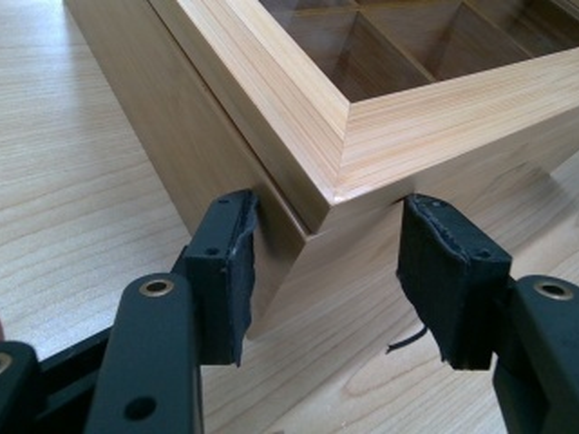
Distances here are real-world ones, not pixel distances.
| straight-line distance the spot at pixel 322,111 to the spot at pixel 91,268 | 11.0 cm |
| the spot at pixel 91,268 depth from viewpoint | 14.7 cm |
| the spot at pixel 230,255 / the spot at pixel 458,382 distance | 13.3 cm |
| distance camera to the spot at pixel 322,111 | 8.7 cm |
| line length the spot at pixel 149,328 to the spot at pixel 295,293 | 6.0 cm |
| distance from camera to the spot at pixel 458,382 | 16.0 cm |
